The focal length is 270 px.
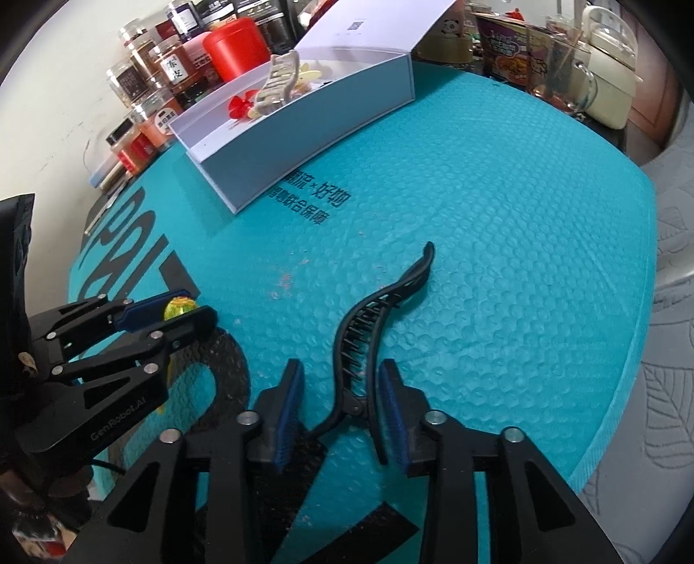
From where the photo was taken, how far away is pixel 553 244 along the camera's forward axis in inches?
4.85

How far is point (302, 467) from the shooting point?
11.3cm

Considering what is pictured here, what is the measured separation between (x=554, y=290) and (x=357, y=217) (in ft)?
0.42

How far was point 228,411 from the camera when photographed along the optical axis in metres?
0.13

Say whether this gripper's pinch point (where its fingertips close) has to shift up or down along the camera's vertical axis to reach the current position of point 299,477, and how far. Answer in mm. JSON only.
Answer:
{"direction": "down", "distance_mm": 54}

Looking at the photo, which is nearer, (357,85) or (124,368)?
(124,368)

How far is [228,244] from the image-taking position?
187mm

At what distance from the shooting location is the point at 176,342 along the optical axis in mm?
126

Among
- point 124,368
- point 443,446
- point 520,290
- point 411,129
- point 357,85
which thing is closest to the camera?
point 443,446

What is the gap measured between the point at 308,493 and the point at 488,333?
0.12m

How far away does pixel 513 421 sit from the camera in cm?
9.6

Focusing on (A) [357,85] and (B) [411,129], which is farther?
(B) [411,129]

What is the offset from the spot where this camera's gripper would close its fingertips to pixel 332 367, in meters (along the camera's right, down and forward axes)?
(-0.006, 0.000, 0.003)

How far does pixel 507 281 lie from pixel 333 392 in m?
0.11

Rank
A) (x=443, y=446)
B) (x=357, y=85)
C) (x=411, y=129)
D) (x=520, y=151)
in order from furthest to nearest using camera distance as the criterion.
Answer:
(x=411, y=129), (x=357, y=85), (x=520, y=151), (x=443, y=446)

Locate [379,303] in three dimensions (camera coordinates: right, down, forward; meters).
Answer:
(0.019, 0.004, 0.130)

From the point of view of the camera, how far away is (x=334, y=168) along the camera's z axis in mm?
195

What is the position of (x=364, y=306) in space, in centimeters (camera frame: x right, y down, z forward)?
(1.1, 0.5, 12.8)

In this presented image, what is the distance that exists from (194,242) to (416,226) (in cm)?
17.6

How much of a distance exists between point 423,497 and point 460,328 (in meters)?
0.09

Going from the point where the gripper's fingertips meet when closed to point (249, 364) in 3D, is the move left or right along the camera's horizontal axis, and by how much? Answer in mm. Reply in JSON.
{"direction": "left", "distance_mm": 53}

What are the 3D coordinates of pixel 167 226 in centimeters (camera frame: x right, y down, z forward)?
(-17.9, -7.1, 22.6)

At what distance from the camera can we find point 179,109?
31.7 cm

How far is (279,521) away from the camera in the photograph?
0.10 meters

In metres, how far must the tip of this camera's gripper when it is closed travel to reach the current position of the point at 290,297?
0.05

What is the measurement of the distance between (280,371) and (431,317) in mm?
84
